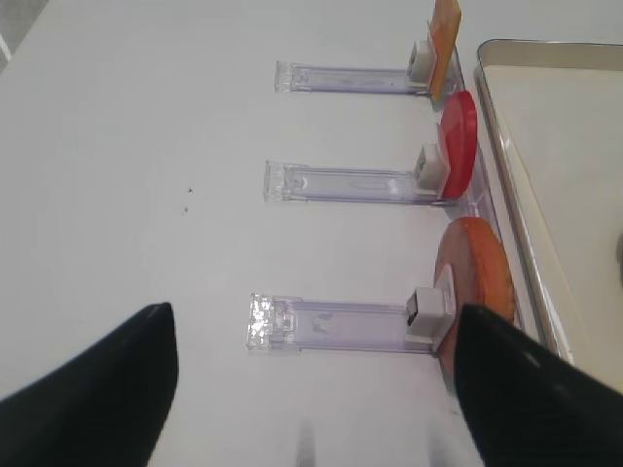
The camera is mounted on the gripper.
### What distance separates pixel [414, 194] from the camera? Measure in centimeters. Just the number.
35.6

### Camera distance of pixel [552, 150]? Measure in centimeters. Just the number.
37.8

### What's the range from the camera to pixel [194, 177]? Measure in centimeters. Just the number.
37.8

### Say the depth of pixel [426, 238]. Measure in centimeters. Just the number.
33.4

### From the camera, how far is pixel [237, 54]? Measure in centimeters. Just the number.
47.2

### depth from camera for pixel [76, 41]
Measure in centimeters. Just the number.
49.0

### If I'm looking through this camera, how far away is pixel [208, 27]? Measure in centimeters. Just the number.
50.0

